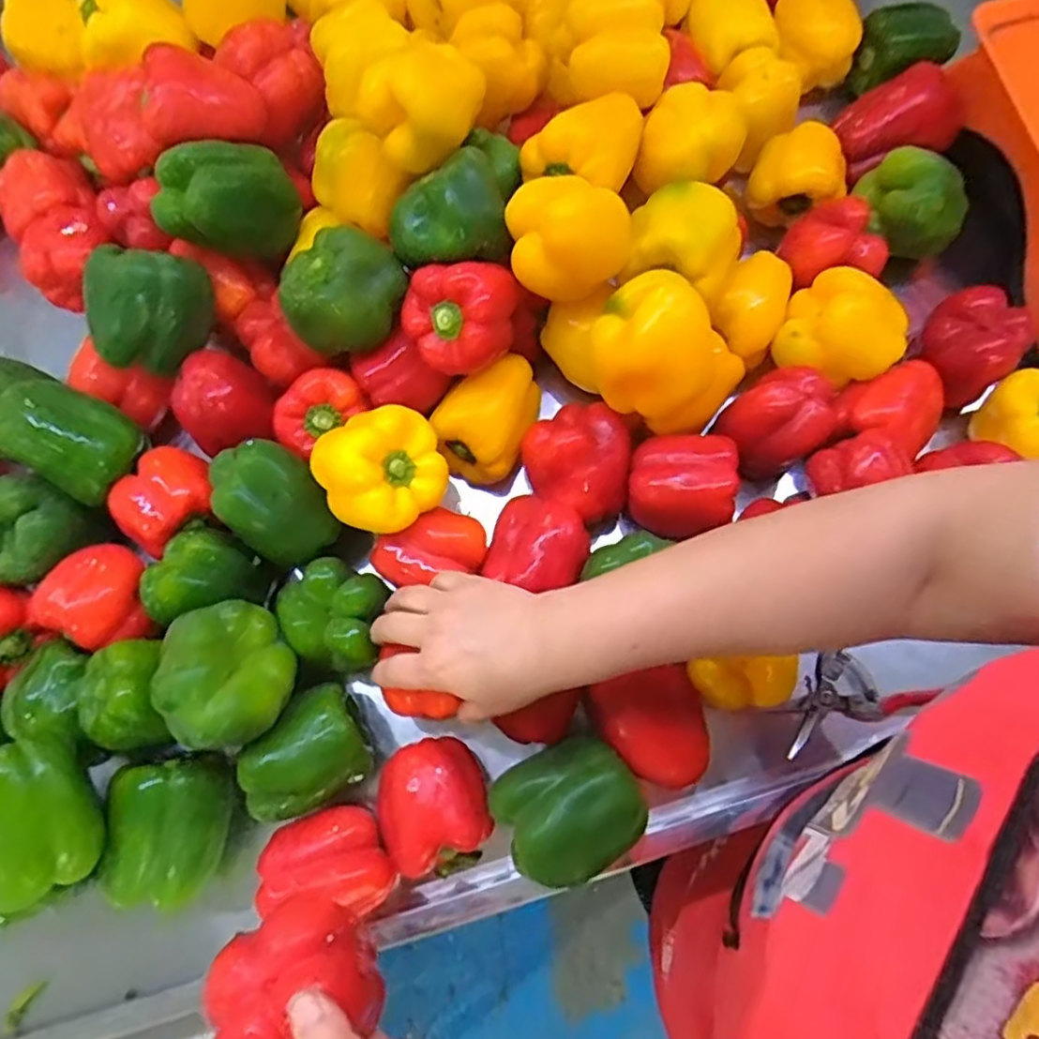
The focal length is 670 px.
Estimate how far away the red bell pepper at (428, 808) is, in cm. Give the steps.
Opposite edges: (423, 738), (423, 879)
Physical span ≈ 10.1 cm
Apparent span = 879 - 738 = 141 px
Depth = focal length * physical span / apparent span = 670 * 10.1 / 141 = 48.0 cm
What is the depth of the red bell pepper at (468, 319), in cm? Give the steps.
Opposite edges: (400, 310), (517, 310)
Physical span ≈ 9.0 cm
Apparent span = 517 - 400 = 117 px
Depth = focal length * physical span / apparent span = 670 * 9.0 / 117 = 51.5 cm
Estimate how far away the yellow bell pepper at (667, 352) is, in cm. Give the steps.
Opposite edges: (606, 302), (716, 412)
Physical span ≈ 11.6 cm
Apparent span = sqrt((716 - 606)^2 + (412 - 302)^2) = 156 px
Depth = focal length * physical span / apparent span = 670 * 11.6 / 156 = 49.8 cm
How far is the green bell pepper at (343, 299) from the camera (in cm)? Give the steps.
Opposite edges: (339, 225), (339, 356)
Physical span ≈ 10.2 cm
Apparent span = 356 - 225 = 131 px
Depth = focal length * physical span / apparent span = 670 * 10.2 / 131 = 52.2 cm
